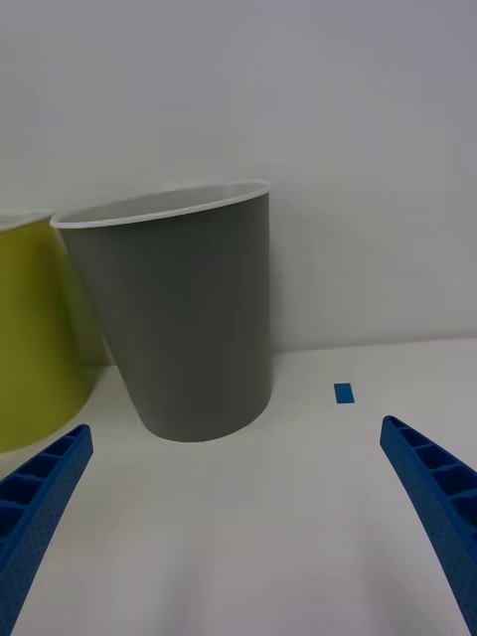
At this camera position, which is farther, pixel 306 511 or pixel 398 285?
pixel 398 285

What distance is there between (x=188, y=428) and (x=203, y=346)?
0.320 feet

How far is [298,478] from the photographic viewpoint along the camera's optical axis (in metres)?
0.340

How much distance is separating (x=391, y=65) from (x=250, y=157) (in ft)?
0.558

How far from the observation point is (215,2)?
387mm

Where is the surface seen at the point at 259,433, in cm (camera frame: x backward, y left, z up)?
(-40.1, -2.3, -11.8)

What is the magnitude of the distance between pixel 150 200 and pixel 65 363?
0.707ft

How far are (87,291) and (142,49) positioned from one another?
269 millimetres

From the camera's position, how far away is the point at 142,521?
32.0 cm

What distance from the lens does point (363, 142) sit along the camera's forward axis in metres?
0.433

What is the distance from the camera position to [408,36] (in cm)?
38.9

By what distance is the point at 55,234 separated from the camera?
0.433 meters

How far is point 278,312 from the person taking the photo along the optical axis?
1.743 feet

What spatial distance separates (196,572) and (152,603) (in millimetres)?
34

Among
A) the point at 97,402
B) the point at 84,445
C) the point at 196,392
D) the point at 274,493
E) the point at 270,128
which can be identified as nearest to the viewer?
the point at 84,445

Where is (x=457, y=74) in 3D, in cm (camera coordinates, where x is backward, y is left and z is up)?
(-39.9, -22.8, 25.4)

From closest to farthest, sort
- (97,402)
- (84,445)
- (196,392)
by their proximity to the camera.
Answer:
(84,445), (196,392), (97,402)

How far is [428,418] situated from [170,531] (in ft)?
0.871

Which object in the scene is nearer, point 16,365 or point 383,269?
point 16,365

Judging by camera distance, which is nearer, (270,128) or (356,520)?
(356,520)

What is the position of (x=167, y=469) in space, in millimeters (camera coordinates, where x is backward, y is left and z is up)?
(-371, 67, -144)

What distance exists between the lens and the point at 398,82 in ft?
1.332

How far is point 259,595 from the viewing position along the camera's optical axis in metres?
0.255
